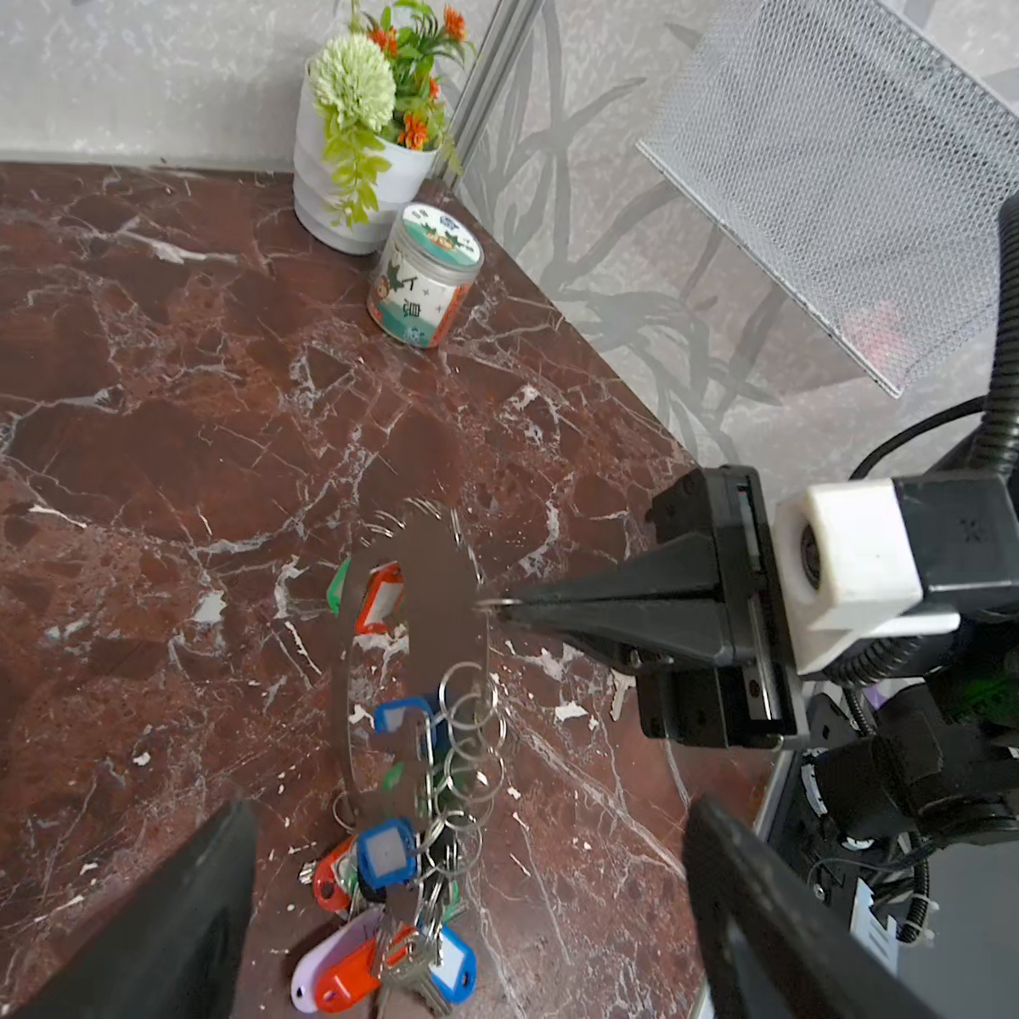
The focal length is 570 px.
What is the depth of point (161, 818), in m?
0.260
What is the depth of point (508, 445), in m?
0.534
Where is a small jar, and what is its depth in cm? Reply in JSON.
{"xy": [432, 256], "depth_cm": 48.3}
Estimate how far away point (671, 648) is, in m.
0.205
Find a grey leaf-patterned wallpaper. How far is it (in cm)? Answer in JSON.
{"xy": [715, 348], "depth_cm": 70.8}
